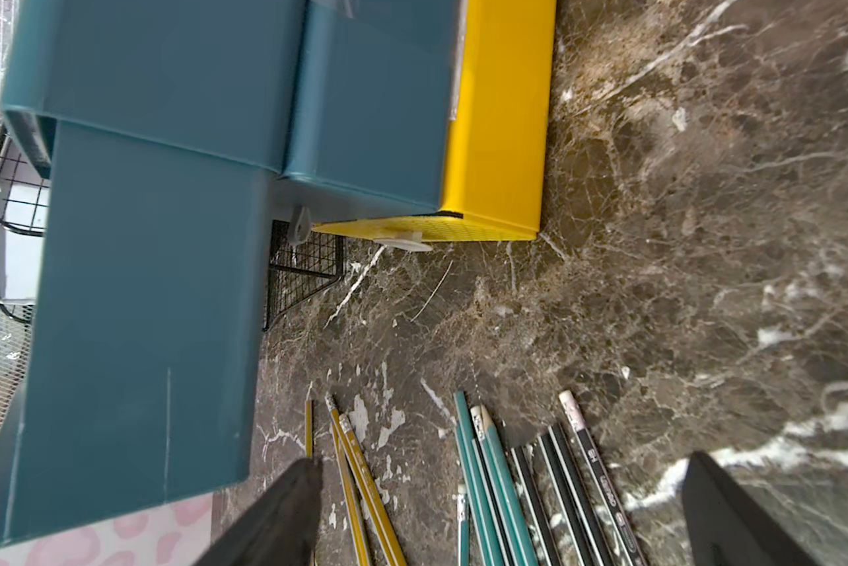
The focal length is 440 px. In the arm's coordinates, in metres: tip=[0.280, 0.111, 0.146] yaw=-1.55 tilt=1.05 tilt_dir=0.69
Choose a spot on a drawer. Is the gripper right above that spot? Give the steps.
Drawer: at (171, 5)
Where the gripper would land: (734, 431)
Offset right in the image ≈ -0.079 m
Offset up in the image ≈ 0.126 m
Image right, in the arm's axes = (cos(yaw), sin(yaw)) = (cos(-1.55), sin(-1.55)) = (0.021, -1.000)
Image up, in the arm's axes = (-sin(yaw), cos(yaw)) = (1.000, 0.021)
Move = offset right * image right + offset up * image up = -0.079 * (0.021, -1.000) + 0.126 * (1.000, 0.021) = (0.124, 0.082) m
Goal = tip + move = (0.280, 0.111) + (0.124, 0.082) = (0.404, 0.193) m
Distance to move = sqrt(0.124^2 + 0.082^2) = 0.149 m
Lined up (within 0.02 m)? 0.149 >= 0.02, so no
